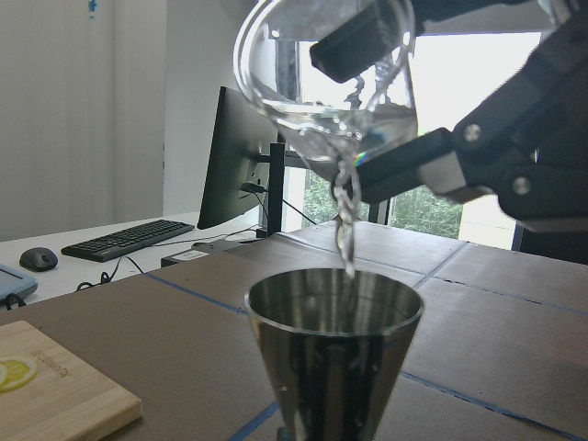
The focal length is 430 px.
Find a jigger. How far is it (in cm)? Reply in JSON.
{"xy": [335, 340], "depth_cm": 9.8}
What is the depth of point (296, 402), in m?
0.109
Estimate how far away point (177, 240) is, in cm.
134.5
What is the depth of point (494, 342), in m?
0.611
